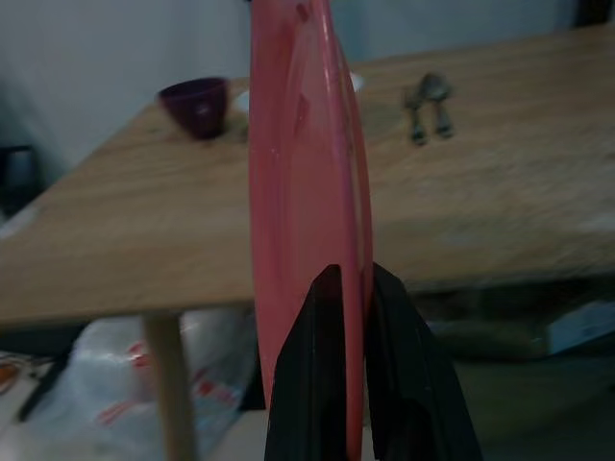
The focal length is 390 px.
Input: Distance of the spot at 218,153 from the lens? In millimeters, please.
Output: 469 millimeters
Input: Tell me the distance from the viewpoint to the spot at 186,121. In millimeters, please.
Output: 490 millimeters
Input: Please tell me the depth of the spot at 496,210 as seen from the camera. In millimeters, please.
Output: 291 millimeters
Input: camera to the spot at 267,228 distance pls
In millimeters, please.
Output: 198 millimeters
Input: From this vantage point, how far off is the spot at 405,99? In millimeters, please.
Output: 531 millimeters
Input: Give me the direct distance from the spot at 496,210 to the spot at 197,180. In millimeters, please.
Output: 290 millimeters
Input: What is the depth value of the spot at 197,180? In millimeters, please.
Output: 415 millimeters
